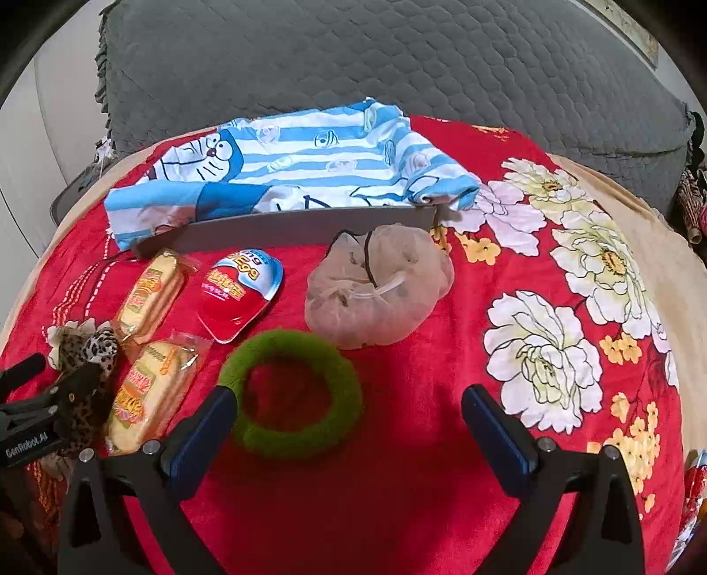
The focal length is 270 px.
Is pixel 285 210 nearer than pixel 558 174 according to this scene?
Yes

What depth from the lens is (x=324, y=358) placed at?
141mm

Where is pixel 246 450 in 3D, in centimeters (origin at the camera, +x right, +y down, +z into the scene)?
(-5.7, 7.7, 12.5)

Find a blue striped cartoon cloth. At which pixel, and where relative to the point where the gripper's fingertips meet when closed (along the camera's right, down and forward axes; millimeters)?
[292,168], offset (-74, -210, 171)

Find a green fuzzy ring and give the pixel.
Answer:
(292, 394)

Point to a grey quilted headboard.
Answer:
[354,58]

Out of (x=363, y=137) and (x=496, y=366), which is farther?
(x=363, y=137)

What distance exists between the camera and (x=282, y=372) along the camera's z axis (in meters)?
0.154

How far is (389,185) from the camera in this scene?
10.70 inches

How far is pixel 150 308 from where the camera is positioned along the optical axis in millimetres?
173

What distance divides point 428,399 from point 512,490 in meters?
0.083

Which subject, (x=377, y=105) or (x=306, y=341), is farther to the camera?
(x=377, y=105)

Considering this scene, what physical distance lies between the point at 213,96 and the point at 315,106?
0.854ft

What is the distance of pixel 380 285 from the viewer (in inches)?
5.87

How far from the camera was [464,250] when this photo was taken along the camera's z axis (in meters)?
0.201

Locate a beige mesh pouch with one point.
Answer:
(380, 288)

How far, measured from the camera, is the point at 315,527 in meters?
0.104

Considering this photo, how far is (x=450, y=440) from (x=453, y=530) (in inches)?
2.06

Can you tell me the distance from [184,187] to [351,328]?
0.538 feet

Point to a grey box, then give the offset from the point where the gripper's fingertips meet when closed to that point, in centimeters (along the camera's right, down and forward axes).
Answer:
(301, 230), offset (-4.2, -9.9, 8.1)

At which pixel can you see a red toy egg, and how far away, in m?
(239,293), 0.159 m

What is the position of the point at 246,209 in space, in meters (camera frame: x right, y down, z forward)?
(-0.082, -0.078, 0.193)

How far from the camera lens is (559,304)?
0.565 ft
